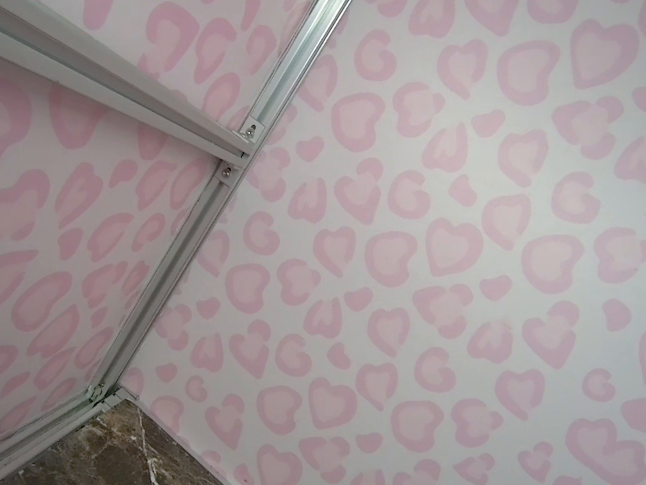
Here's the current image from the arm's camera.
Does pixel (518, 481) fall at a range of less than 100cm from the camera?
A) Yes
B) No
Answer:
A
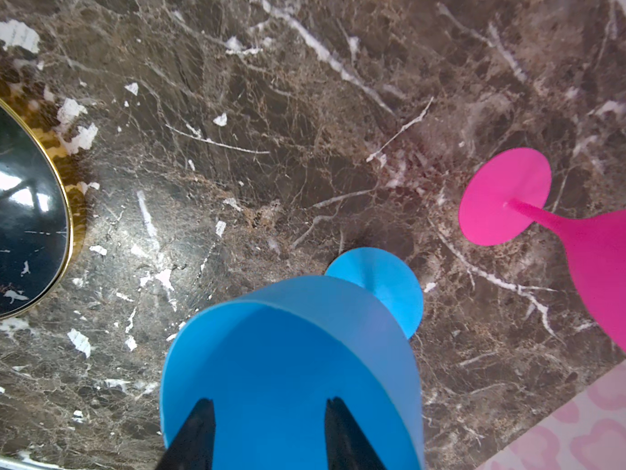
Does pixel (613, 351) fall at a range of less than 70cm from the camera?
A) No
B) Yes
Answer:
B
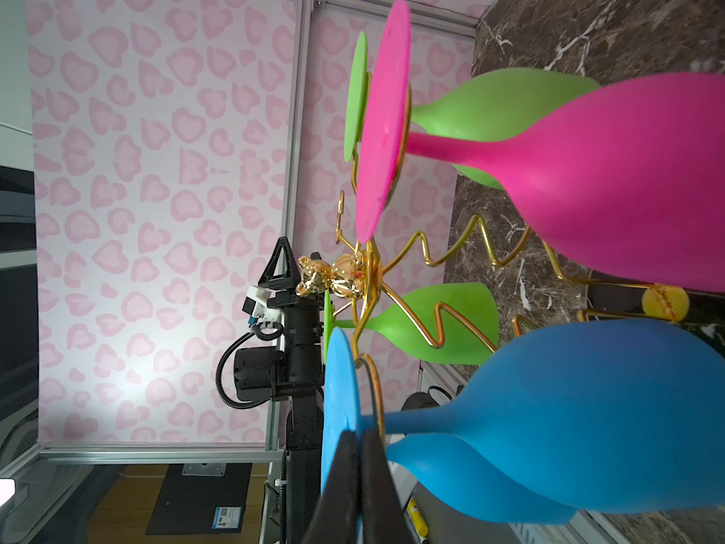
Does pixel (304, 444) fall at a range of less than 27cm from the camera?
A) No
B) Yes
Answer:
A
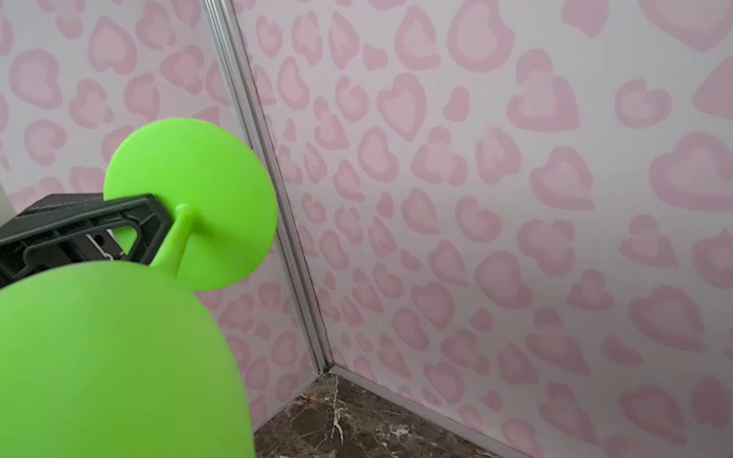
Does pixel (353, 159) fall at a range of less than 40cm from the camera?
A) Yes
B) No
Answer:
B
